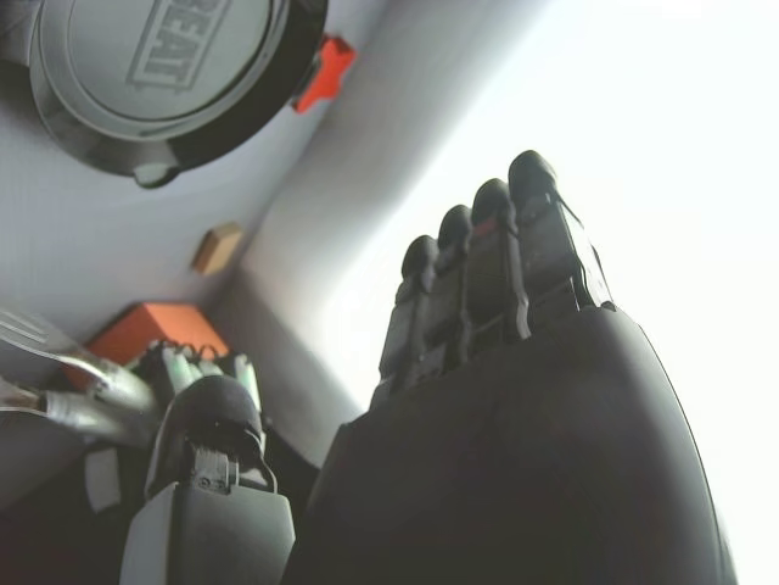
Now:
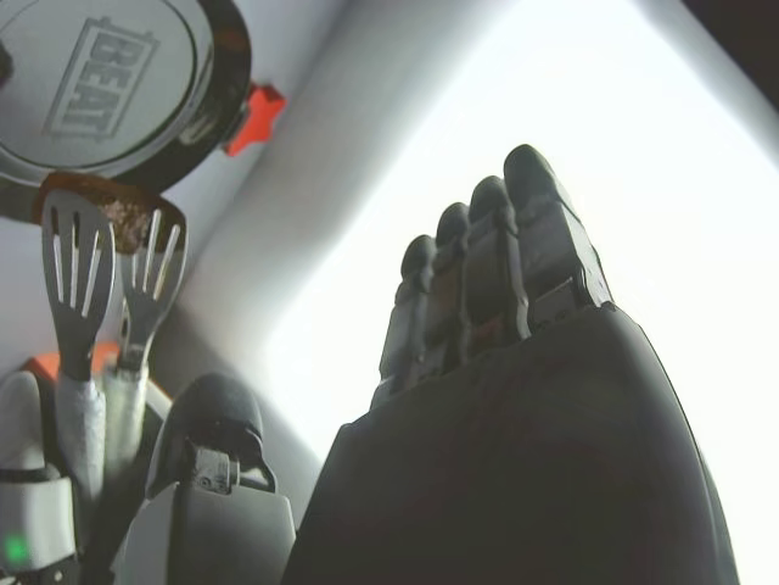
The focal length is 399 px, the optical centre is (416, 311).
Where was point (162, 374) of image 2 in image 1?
[225, 332]
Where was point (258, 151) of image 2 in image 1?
[326, 107]
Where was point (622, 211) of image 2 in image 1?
[717, 175]
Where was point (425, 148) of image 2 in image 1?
[498, 103]
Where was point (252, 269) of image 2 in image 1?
[313, 232]
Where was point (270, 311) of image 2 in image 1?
[330, 274]
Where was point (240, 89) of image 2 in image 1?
[314, 36]
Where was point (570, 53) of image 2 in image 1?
out of view
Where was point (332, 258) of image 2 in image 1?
[393, 222]
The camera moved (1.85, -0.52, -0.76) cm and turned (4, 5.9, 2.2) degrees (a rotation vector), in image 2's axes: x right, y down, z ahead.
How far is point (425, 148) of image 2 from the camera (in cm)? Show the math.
In image 1: (498, 103)
Lens distortion: small
Without the rotation = (498, 103) rotated by (-4, -5.9, -2.2) degrees = (447, 138)
Shift in x = 447 - 425 = 22 px
Pixels from centre = 447 - 416 = 31 px
Depth = (focal length * move right - pixels from centre * move ahead) / shift = (399 * 1.85 - 31 * (-0.76)) / 22 = (738.15 - (-23.56)) / 22 = 761.71 / 22 = 34.6 cm
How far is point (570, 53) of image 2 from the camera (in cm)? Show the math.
In image 1: out of view, so can't triangulate
Depth ≈ 30.2 cm
